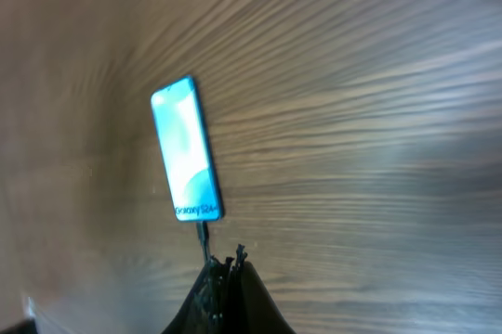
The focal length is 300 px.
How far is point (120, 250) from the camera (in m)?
0.483
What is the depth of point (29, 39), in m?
0.581
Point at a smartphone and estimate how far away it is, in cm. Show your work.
Location: (175, 100)
Edges: (170, 84), (201, 220)
Size in pixels = √((201 - 170)² + (220 - 84)²) = 139 px
Actual size ≈ 15.8 cm
Distance = focal length × actual size / size in pixels = 300 × 15.8 / 139 = 34.1 cm
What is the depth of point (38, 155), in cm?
63.8
